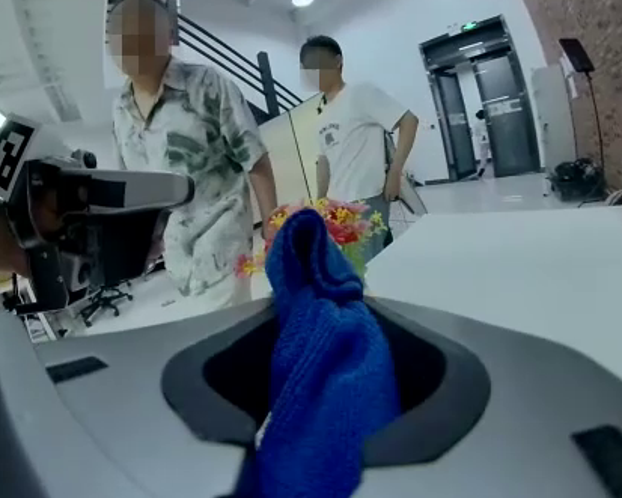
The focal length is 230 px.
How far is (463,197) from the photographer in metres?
3.334

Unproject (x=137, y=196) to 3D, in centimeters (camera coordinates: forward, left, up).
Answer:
(14.2, 12.7, 3.1)

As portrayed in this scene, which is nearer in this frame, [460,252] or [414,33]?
[460,252]

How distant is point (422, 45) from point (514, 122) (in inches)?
103.15

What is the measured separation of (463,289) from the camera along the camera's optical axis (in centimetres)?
32.9

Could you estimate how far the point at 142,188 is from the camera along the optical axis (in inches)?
5.61

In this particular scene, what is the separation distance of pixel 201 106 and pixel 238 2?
21.334 feet

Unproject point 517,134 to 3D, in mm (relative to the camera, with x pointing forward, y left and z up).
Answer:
(3074, -4134, 2018)

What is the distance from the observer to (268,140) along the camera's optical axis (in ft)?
9.934

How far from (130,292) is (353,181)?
339.3 centimetres

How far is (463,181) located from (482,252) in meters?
5.171

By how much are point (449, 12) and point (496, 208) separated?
429.7 cm

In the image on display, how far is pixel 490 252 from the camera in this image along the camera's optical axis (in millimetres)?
387

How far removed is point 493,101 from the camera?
10.105 ft

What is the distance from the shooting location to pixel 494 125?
3.299 m

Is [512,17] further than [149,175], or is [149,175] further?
[512,17]

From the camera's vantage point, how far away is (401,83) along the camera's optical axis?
4.034m

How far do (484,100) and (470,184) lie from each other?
6.010 ft

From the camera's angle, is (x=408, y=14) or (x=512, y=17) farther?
(x=408, y=14)

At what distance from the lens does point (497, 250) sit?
37.8 centimetres

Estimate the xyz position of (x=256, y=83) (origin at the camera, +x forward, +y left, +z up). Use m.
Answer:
(3.261, 1.030, 2.854)

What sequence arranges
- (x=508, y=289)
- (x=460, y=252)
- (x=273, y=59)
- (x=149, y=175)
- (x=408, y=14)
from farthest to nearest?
(x=273, y=59), (x=408, y=14), (x=460, y=252), (x=508, y=289), (x=149, y=175)

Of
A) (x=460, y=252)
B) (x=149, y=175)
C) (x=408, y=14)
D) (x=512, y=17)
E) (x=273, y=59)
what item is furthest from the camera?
(x=273, y=59)
